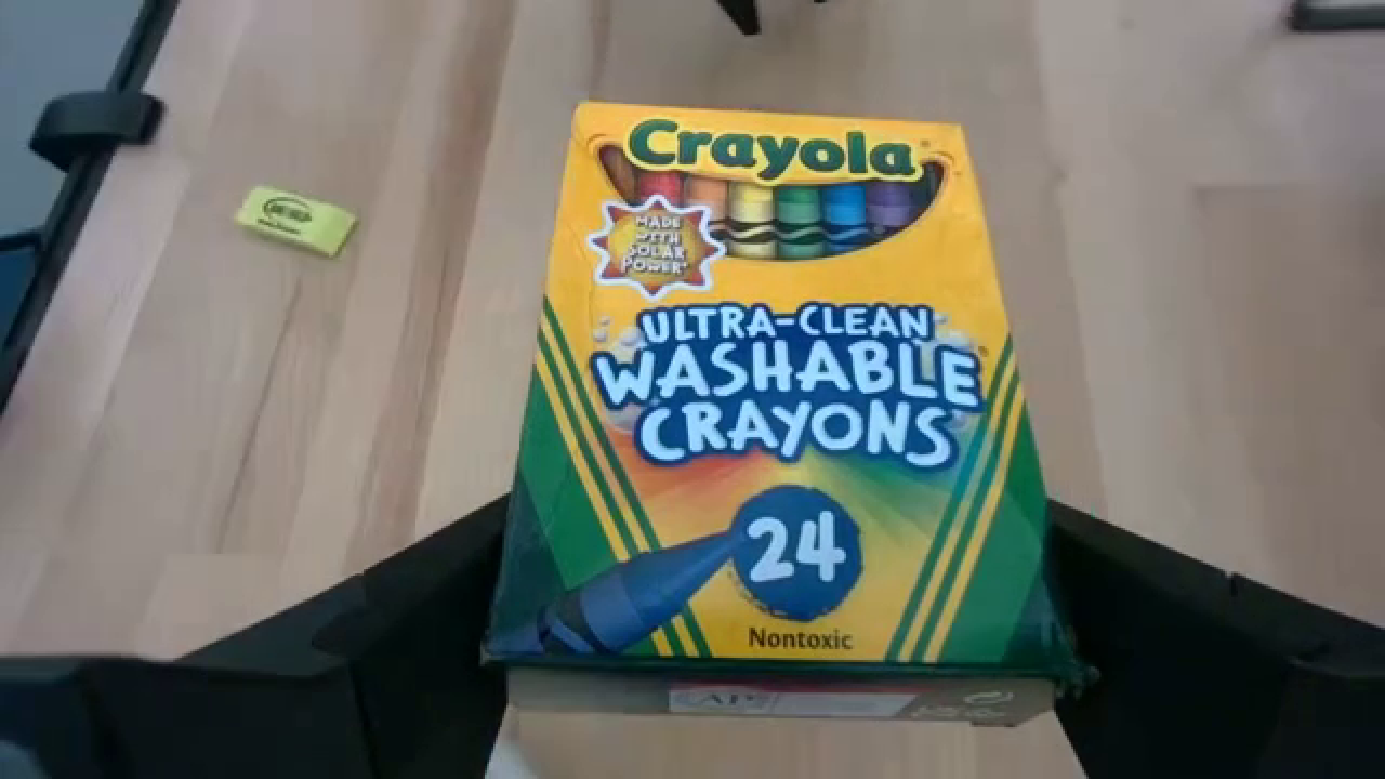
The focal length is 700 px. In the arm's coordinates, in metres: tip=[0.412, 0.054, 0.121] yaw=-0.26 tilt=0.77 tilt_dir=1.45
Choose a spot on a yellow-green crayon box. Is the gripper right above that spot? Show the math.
Yellow-green crayon box: pixel (769, 368)
Going straight down, the gripper lands at: (763, 511)
Gap right in the picture: about 0.002 m
Gap up in the picture: about 0.014 m
Picture right, in the arm's axes = (cos(yaw), sin(yaw)) = (cos(-0.26), sin(-0.26)) = (0.966, -0.257)
Picture up, in the arm's axes = (-sin(yaw), cos(yaw)) = (0.257, 0.966)
Move = gap right * picture right + gap up * picture up = 0.002 * (0.966, -0.257) + 0.014 * (0.257, 0.966) = (0.006, 0.013) m
Goal = tip + move = (0.412, 0.054) + (0.006, 0.013) = (0.418, 0.067) m
Distance to move = sqrt(0.006^2 + 0.013^2) = 0.014 m
Lined up (within 0.02 m)? 0.014 < 0.02, so yes
